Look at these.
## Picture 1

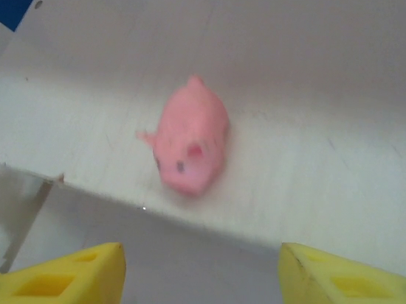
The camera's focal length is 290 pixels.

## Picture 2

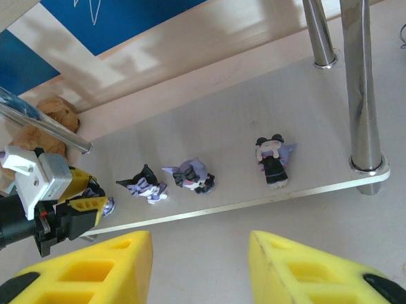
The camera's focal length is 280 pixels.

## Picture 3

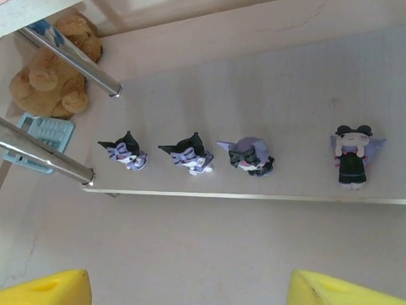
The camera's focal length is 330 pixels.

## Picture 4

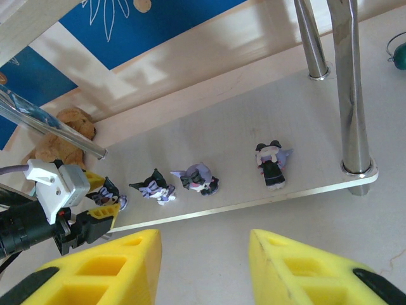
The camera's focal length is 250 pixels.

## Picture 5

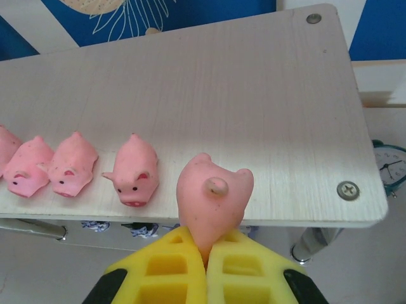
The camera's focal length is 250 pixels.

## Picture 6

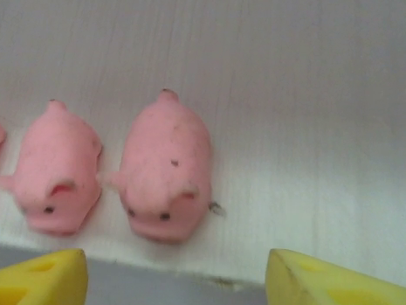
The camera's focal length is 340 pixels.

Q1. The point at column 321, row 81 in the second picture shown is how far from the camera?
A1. 14.1 inches.

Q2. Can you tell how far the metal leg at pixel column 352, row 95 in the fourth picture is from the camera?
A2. 7.5 inches.

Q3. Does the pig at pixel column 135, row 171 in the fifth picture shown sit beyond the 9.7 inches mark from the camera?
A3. No.

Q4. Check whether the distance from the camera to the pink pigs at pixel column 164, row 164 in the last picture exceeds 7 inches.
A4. No.

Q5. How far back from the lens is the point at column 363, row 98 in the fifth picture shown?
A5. 20.9 inches.

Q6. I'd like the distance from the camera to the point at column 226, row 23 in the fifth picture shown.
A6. 9.7 inches.

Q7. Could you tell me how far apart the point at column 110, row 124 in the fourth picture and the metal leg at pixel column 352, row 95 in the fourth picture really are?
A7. 27.0 inches.

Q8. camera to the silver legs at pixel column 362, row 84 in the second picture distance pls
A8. 7.5 inches.

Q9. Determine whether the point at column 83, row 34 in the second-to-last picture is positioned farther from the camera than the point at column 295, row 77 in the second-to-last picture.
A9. Yes.

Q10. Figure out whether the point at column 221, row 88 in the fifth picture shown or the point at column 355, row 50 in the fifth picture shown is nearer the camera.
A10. The point at column 221, row 88 in the fifth picture shown.

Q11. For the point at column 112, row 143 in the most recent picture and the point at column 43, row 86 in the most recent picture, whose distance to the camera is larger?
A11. The point at column 43, row 86 in the most recent picture.

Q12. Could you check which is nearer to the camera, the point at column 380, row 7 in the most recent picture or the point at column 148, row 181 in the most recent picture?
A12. The point at column 148, row 181 in the most recent picture.

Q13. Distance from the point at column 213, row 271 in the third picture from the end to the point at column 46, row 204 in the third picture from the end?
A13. 9.6 inches.

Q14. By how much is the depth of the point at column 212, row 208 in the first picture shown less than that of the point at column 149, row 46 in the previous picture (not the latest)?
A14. 5.3 inches.

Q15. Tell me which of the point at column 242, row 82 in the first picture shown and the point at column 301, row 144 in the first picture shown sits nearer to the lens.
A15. The point at column 301, row 144 in the first picture shown.

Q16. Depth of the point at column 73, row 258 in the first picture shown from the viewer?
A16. 3.1 inches.

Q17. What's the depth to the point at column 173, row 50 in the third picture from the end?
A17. 22.4 inches.

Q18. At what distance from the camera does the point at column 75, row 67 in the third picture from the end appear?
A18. 24.9 inches.

